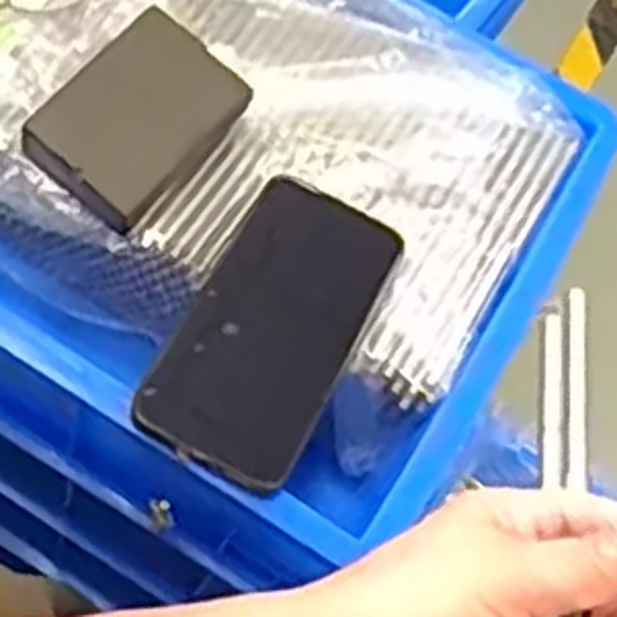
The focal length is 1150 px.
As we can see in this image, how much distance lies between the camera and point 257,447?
1.660ft

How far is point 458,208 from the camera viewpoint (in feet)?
2.00

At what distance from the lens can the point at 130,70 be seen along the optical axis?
1.875 feet

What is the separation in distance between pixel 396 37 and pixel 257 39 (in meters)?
0.07

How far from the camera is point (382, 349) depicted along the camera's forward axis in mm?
561

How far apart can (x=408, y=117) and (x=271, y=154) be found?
7.7cm

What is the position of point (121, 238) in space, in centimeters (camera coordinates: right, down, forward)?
(-9.3, -3.5, 56.9)

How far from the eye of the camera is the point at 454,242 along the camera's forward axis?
60.1 centimetres

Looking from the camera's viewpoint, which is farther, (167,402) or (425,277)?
(425,277)

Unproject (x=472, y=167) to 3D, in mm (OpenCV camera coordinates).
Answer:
(84, -73, 622)

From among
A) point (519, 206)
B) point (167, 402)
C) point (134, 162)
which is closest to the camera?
point (167, 402)

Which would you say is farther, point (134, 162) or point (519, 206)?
point (519, 206)

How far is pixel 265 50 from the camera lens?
25.11 inches

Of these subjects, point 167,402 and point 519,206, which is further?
point 519,206

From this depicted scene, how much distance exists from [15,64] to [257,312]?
0.19 meters

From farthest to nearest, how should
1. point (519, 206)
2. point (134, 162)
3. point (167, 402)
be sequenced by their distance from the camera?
point (519, 206) → point (134, 162) → point (167, 402)

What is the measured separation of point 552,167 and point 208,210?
0.18m

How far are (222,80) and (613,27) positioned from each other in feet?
2.54

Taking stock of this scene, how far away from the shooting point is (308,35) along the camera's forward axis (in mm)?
637

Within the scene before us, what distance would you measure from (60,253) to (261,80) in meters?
0.14

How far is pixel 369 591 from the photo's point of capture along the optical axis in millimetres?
357

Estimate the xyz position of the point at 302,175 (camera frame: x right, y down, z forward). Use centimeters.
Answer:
(-0.4, -6.7, 59.7)

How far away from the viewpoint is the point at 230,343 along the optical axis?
52.6 centimetres
